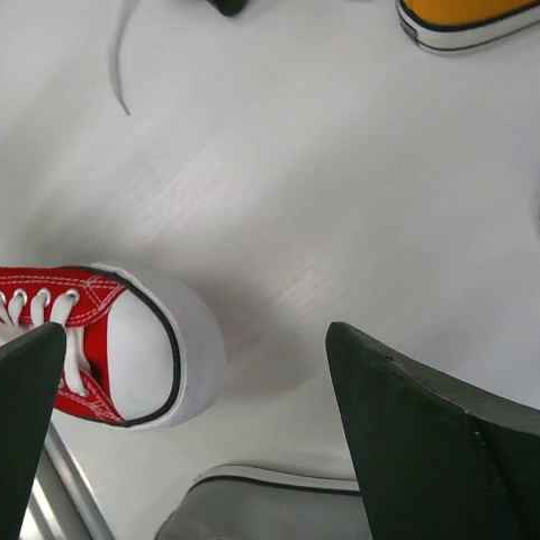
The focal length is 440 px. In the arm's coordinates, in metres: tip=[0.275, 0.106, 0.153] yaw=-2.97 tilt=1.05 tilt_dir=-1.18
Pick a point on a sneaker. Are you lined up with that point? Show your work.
Sneaker: pixel (442, 25)
Spot straight below the gripper: (279, 334)
Offset right in the image ≈ 0.101 m
Offset up in the image ≈ 0.166 m
Image right, in the arm's axes = (cos(yaw), sin(yaw)) = (cos(-2.97), sin(-2.97)) = (-0.985, -0.171)
Image up, in the arm's axes = (-sin(yaw), cos(yaw)) = (0.171, -0.985)
Move = offset right × image right + offset up × image up = 0.101 × (-0.985, -0.171) + 0.166 × (0.171, -0.985) = (-0.071, -0.181) m
New position = tip + move = (0.275, 0.106) + (-0.071, -0.181) = (0.204, -0.075) m
Length of the move = √((-0.071)² + (-0.181)²) = 0.194 m
Lined up (within 0.02 m)? 0.194 ≥ 0.02, so no
